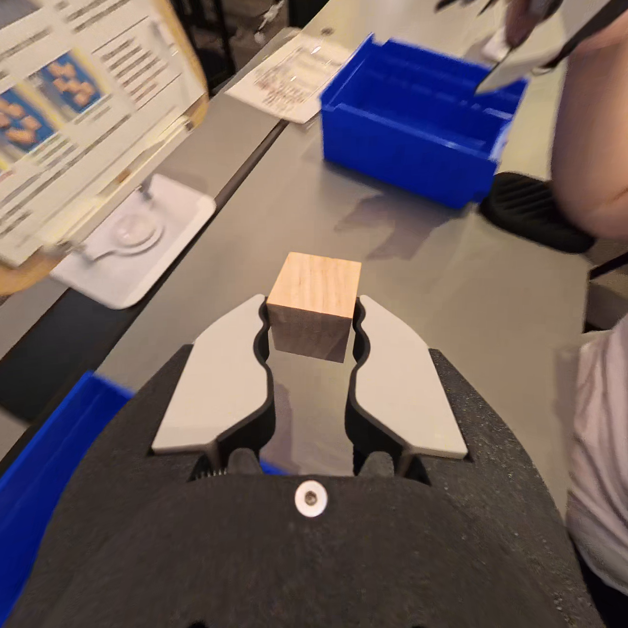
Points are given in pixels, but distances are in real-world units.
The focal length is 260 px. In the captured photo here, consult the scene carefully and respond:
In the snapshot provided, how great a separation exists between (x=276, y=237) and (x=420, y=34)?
779 millimetres

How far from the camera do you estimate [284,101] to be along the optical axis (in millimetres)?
548

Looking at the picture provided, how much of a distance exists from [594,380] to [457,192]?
1.071 feet

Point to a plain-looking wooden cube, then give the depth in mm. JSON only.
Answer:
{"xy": [314, 292], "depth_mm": 122}

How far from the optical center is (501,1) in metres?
0.78

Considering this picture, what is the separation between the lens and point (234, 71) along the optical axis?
0.84 meters

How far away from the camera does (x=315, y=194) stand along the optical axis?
0.46m

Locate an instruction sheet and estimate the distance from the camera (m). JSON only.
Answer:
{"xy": [78, 112], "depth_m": 0.239}

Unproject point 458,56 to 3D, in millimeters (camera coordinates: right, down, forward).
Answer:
(373, -664, 678)

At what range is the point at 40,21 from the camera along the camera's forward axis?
20.9cm

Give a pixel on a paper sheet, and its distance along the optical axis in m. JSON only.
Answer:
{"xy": [292, 85], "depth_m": 0.569}

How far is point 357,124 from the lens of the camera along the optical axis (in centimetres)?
40.1

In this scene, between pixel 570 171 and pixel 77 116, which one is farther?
pixel 570 171

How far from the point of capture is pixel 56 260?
25.3 cm

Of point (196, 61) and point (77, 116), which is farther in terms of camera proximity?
point (196, 61)

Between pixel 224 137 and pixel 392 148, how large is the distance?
319mm

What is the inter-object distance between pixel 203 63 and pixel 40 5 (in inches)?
79.66

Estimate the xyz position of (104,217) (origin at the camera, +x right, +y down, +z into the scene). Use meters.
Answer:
(-0.211, -0.098, 0.265)

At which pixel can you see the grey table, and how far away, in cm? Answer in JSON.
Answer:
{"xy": [442, 322], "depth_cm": 37.7}

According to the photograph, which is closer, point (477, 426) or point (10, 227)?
point (477, 426)

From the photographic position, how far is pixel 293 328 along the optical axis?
0.13 meters
